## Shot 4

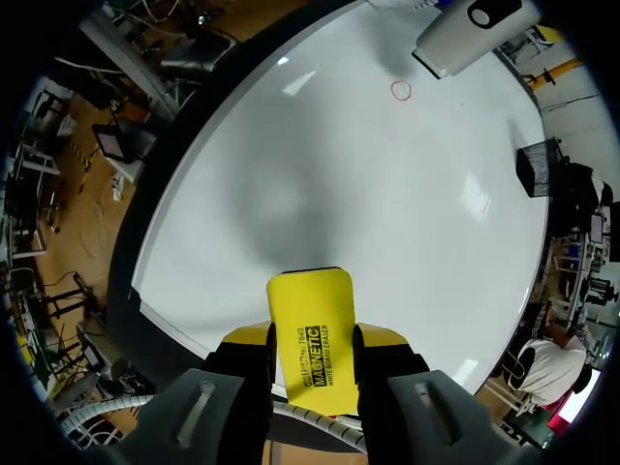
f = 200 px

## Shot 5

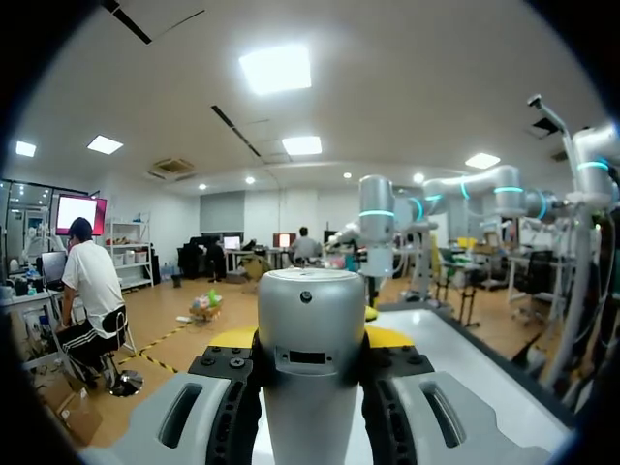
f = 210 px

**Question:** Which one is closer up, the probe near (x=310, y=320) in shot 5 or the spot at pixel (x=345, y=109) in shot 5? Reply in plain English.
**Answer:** The probe near (x=310, y=320) in shot 5 is in front.

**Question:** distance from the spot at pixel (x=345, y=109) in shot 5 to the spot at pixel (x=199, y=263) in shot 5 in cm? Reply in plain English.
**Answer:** ~488.0 cm

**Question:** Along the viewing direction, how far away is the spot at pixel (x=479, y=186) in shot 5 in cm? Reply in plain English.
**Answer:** 57.6 cm.

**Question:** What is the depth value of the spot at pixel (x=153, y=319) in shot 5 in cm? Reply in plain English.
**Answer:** Looks like 195.4 cm.

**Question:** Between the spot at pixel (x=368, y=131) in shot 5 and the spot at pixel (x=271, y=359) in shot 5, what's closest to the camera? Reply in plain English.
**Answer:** That's the spot at pixel (x=271, y=359) in shot 5.

